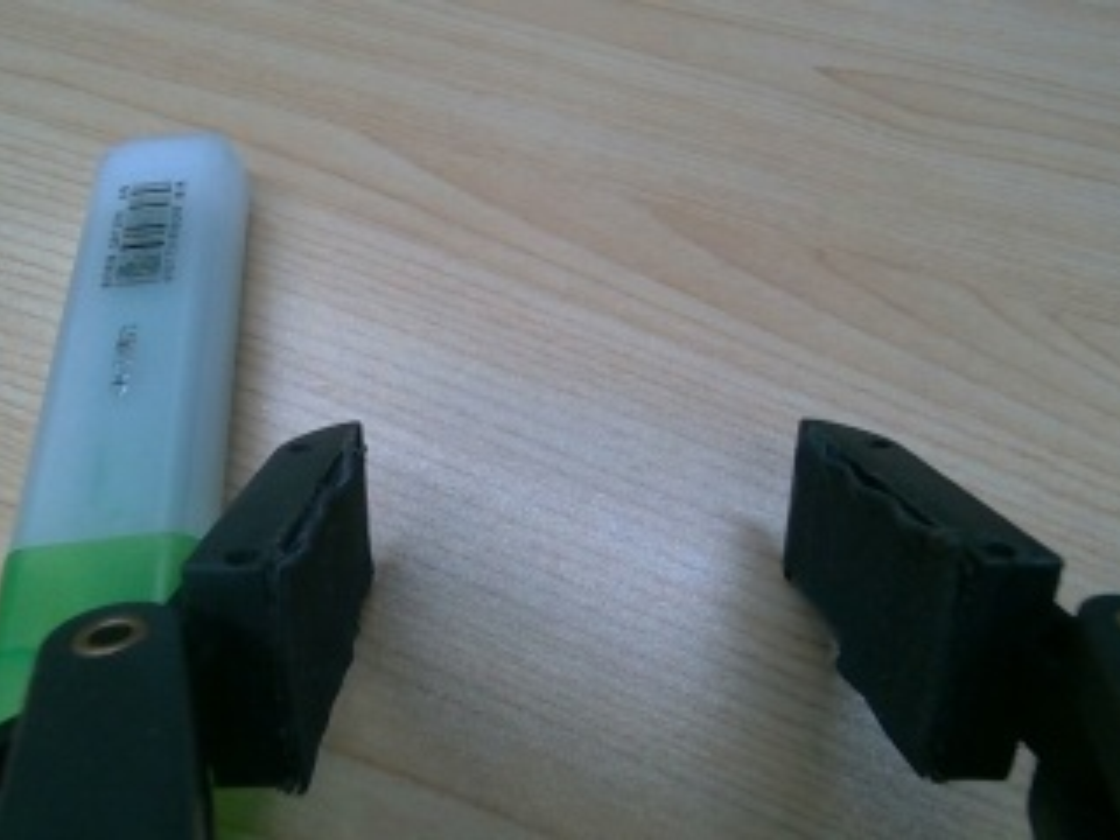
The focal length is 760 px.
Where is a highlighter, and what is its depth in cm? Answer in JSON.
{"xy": [120, 505], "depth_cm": 9.4}
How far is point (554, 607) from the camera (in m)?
0.104
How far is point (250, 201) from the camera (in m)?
0.145
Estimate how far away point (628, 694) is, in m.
0.098
